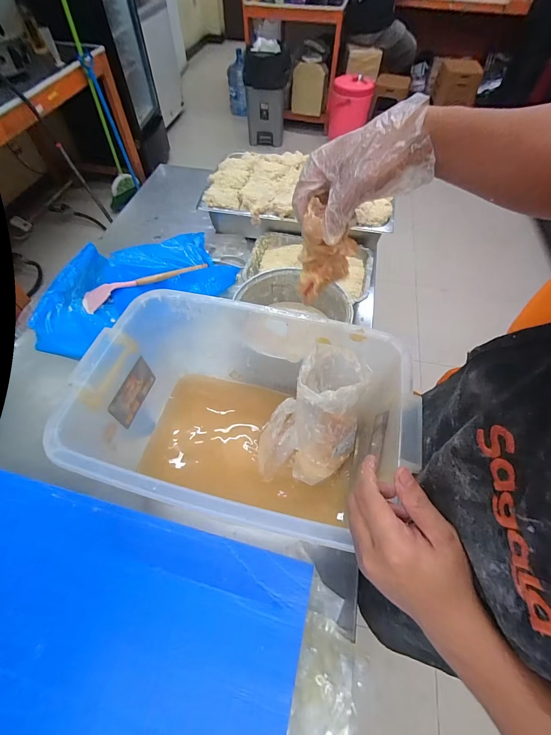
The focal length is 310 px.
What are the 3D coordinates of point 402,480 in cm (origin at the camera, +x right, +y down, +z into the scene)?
(10.2, 9.1, 25.3)

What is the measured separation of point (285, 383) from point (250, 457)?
152mm

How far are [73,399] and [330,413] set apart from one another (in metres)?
0.324

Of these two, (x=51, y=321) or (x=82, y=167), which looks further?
(x=82, y=167)

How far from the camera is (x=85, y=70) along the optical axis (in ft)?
5.167

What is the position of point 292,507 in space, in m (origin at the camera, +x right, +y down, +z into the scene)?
(0.028, 0.228, 0.509)

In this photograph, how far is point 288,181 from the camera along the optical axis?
2.762 ft

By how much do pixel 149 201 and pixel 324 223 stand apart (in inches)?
32.42

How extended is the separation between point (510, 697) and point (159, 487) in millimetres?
324

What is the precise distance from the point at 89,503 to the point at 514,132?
0.674 metres

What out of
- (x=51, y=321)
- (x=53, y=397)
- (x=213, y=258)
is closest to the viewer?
(x=53, y=397)

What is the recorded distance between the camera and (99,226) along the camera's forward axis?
2.159 meters

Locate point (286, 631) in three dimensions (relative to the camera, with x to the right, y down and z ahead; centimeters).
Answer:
(1.3, 31.0, 36.8)

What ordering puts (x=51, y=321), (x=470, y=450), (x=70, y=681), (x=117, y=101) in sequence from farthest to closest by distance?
1. (x=117, y=101)
2. (x=51, y=321)
3. (x=70, y=681)
4. (x=470, y=450)

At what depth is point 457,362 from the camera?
3.524ft

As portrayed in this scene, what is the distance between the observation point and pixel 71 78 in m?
1.541

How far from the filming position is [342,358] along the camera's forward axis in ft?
1.518

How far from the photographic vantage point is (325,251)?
1.222ft

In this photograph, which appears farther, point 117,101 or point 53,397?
point 117,101

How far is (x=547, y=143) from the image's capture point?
0.304 m

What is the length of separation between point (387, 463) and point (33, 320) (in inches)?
31.40

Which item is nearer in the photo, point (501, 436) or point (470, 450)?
point (501, 436)

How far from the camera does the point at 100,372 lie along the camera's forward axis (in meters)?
0.420
